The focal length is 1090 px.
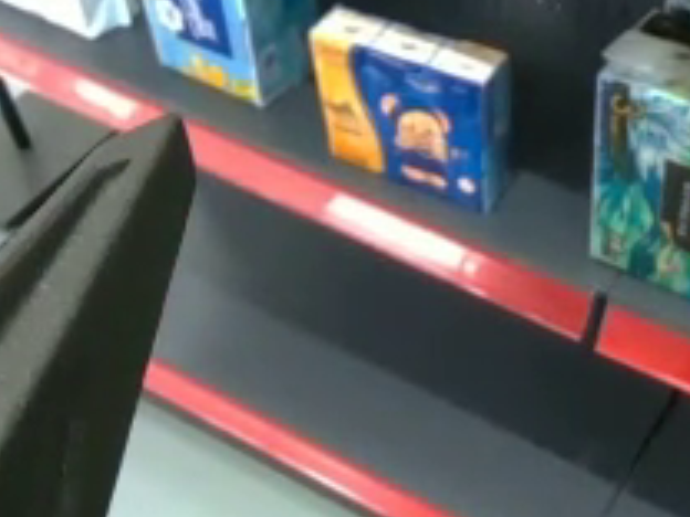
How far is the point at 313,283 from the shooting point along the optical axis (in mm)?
1299

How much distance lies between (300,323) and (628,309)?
533 mm

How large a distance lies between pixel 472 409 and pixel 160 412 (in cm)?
38.3

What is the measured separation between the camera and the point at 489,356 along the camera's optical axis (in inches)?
47.17

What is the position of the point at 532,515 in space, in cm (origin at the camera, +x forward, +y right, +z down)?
(106.9, 18.5, 25.2)

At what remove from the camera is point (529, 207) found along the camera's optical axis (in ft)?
2.880

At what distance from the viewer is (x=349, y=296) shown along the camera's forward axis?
1281 mm

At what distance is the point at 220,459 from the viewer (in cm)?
127.7

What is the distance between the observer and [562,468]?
1.097m

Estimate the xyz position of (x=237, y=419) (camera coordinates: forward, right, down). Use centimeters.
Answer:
(120.0, -10.9, 16.9)

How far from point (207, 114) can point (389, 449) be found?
0.391 meters

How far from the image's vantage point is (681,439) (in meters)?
1.101

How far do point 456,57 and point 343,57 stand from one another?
91 mm

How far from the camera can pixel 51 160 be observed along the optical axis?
1.593 m

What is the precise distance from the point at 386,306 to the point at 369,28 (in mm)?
481

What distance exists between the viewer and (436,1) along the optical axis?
3.464 ft

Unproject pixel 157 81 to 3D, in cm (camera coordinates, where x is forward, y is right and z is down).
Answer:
(103.1, -16.7, -16.3)

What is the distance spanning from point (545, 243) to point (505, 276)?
42 millimetres
